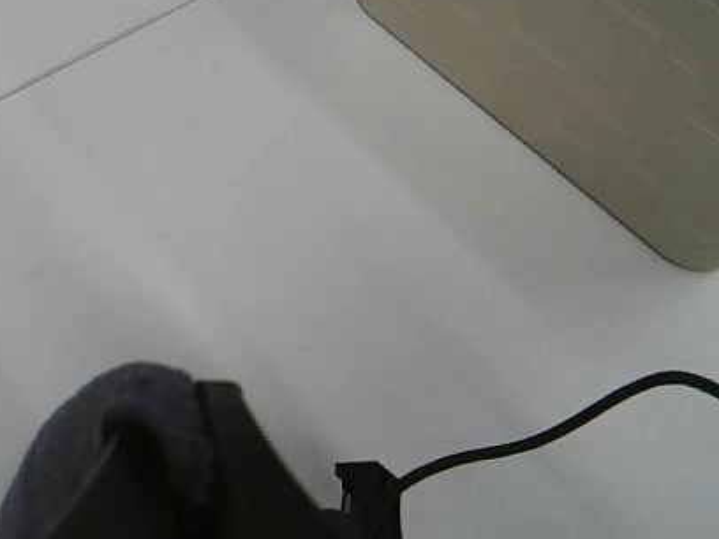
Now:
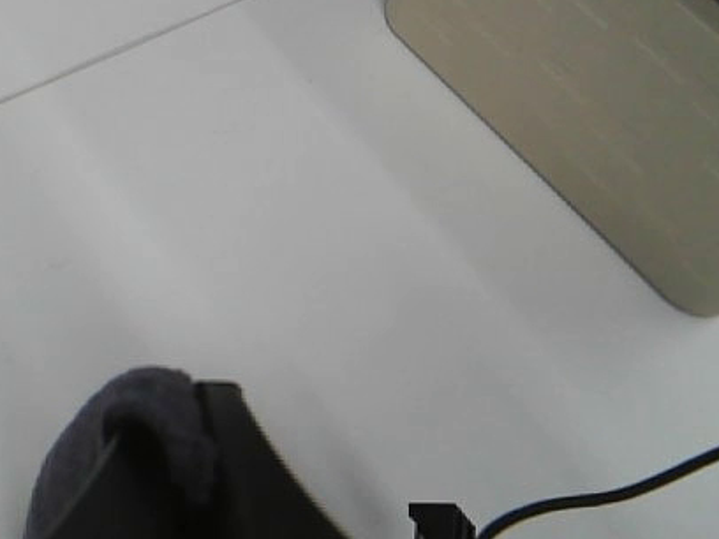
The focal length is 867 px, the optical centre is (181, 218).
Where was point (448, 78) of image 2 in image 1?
[425, 53]
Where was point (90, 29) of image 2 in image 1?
[60, 34]
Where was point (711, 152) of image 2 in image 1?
[692, 104]
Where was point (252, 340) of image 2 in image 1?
[246, 334]
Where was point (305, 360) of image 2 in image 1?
[301, 349]
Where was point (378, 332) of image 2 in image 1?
[372, 315]
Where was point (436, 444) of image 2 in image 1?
[439, 424]
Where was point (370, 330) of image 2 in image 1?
[365, 314]
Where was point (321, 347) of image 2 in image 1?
[316, 335]
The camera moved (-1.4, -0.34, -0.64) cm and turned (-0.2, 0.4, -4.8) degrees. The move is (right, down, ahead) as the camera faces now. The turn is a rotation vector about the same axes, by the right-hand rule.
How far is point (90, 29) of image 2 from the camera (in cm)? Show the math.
In image 1: (60, 34)
Lens distortion: small
Corrected for the turn = (60, 34) rotated by (0.2, -0.4, 4.8) degrees = (70, 21)
Parallax in x = 70 - 90 = -20 px
Pixels from centre = 70 - 181 = -111 px
Depth = (focal length × move right - pixels from centre × move ahead) / parallax = (867 × (-1.4) - (-111) × (-0.64)) / (-20) = (-1213.8 - 71.04) / (-20) = -1284.84 / (-20) = 64.2 cm
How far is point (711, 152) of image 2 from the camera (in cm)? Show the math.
In image 1: (692, 104)
Lens distortion: too large to triangulate
Depth by eye ≈ 47.1 cm
